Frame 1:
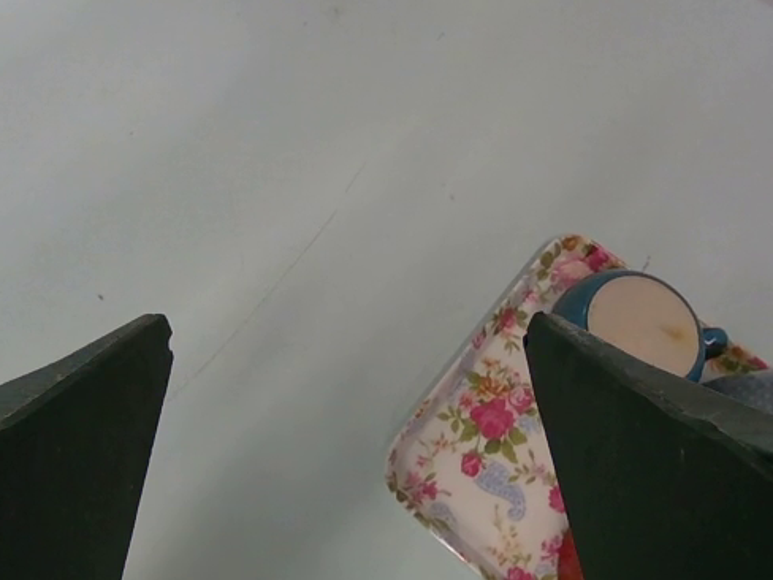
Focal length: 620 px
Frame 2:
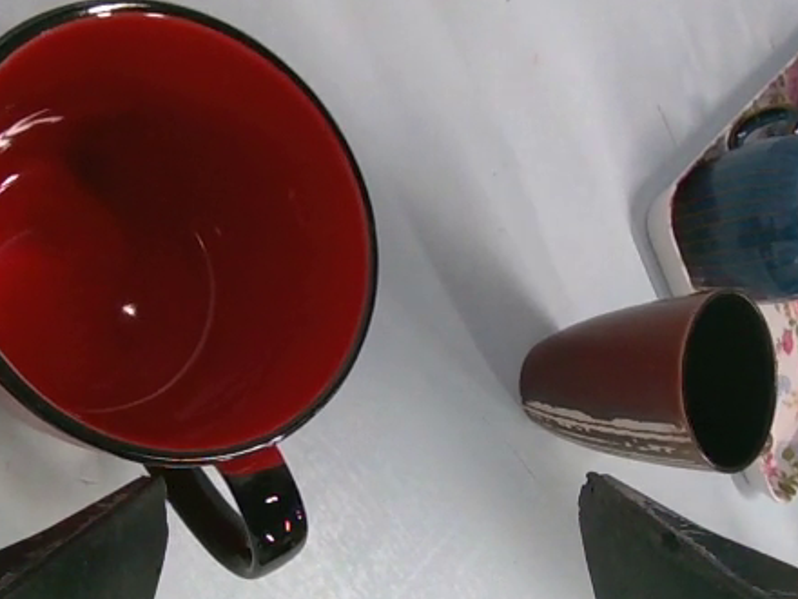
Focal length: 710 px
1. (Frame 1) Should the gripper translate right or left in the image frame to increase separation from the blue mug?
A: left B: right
A
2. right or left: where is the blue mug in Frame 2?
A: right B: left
A
